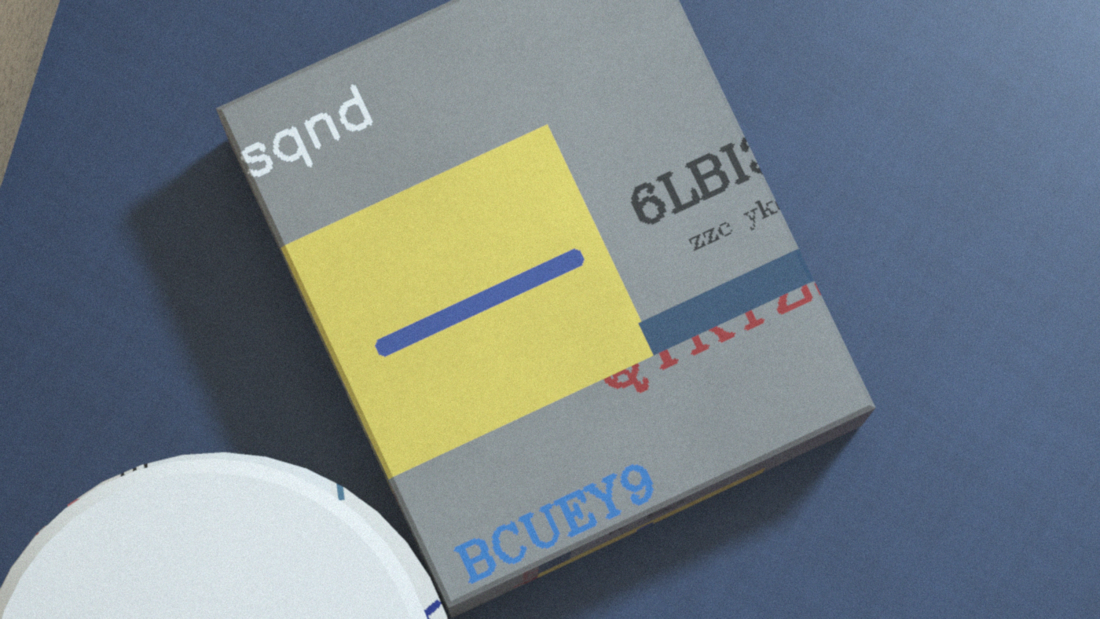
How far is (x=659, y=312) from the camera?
25.29 inches

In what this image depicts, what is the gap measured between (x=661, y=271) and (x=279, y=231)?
6.0 cm

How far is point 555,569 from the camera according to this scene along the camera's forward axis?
664 millimetres

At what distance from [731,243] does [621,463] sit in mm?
39

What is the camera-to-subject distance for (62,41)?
0.68 m

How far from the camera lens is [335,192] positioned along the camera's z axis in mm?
645

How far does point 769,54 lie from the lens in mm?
676

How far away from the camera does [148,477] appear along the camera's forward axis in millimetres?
550

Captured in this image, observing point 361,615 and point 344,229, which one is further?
point 344,229

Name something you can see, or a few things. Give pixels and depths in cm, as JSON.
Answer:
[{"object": "box", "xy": [544, 276], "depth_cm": 64.3}]

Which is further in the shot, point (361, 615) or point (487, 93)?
point (487, 93)

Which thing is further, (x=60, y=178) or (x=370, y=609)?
(x=60, y=178)

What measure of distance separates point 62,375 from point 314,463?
0.04 meters

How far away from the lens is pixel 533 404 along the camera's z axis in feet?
2.10

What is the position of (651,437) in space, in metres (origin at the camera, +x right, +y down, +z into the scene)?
(0.016, 0.020, 0.640)

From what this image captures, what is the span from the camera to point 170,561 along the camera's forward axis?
0.55 meters

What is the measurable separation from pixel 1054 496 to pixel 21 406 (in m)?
0.17

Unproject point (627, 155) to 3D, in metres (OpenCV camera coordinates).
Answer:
(0.012, -0.024, 0.646)
